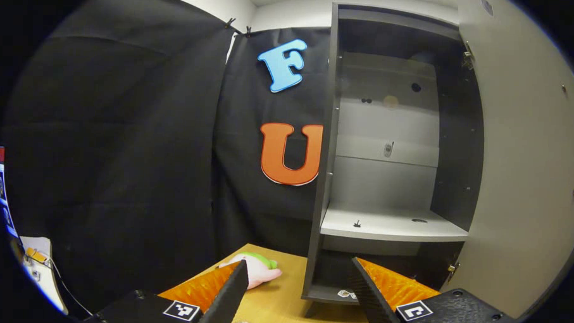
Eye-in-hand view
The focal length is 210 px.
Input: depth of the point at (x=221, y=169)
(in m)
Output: 0.948
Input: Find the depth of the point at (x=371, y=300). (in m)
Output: 0.081
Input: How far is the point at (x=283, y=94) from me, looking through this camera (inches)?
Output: 35.3
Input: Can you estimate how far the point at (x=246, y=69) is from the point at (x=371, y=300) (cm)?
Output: 109.7
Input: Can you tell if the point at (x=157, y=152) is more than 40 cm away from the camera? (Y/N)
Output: Y.
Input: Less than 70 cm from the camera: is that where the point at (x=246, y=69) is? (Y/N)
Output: N.
